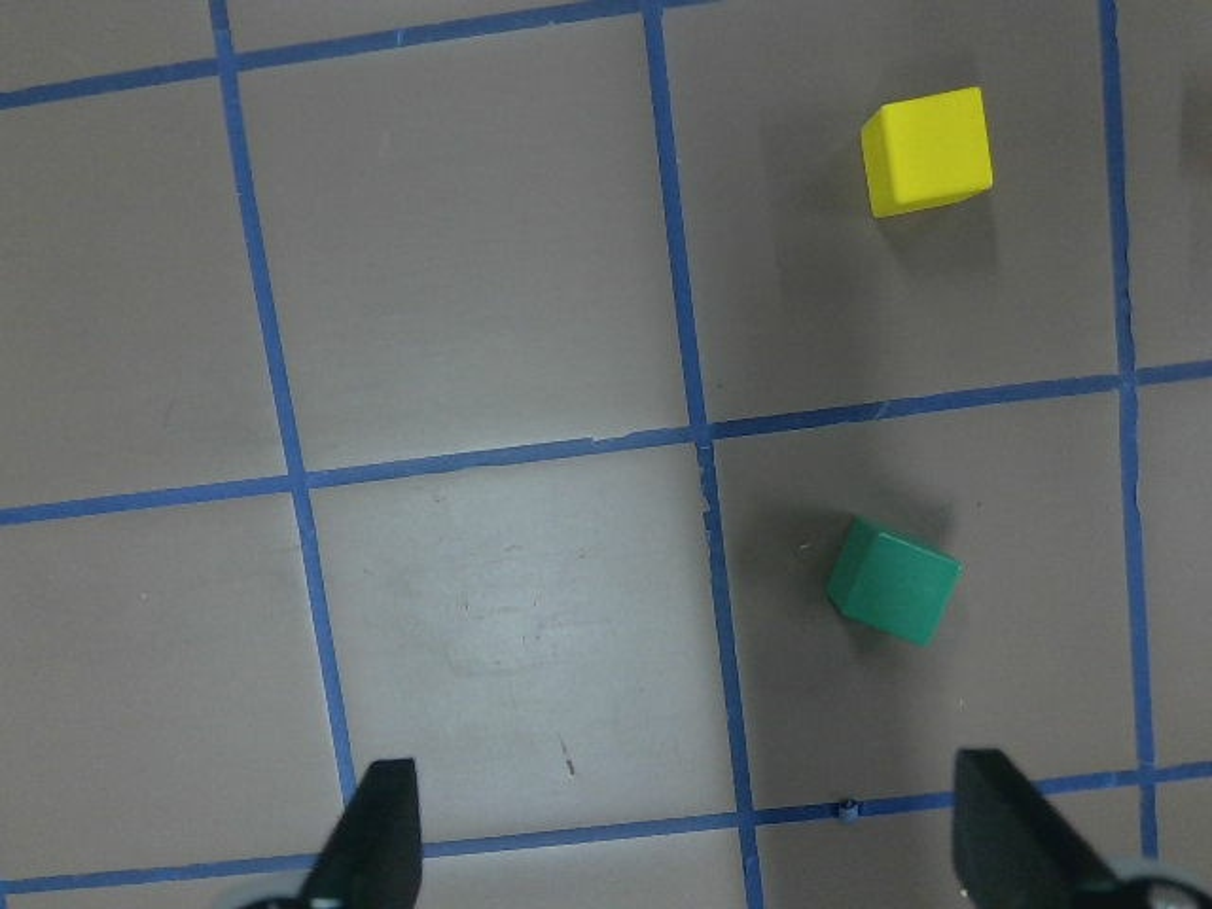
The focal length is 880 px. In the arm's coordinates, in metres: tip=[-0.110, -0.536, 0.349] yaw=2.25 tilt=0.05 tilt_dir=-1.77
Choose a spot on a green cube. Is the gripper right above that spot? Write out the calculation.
Green cube: pixel (891, 582)
Spot straight below the gripper: (655, 509)
Error right in the picture ≈ 0.123 m
Error up in the picture ≈ -0.032 m
Picture right, in the arm's axes = (cos(yaw), sin(yaw)) = (cos(2.25), sin(2.25)) = (-0.628, 0.778)
Picture up, in the arm's axes = (-sin(yaw), cos(yaw)) = (-0.778, -0.628)
Move = error right * picture right + error up * picture up = 0.123 * (-0.628, 0.778) + (-0.032) * (-0.778, -0.628) = (-0.052, 0.116) m
Target = tip + move = (-0.110, -0.536) + (-0.052, 0.116) = (-0.162, -0.420) m
Distance to move = sqrt((-0.052)^2 + 0.116^2) = 0.127 m
Lined up (within 0.02 m)? 0.127 >= 0.02, so no
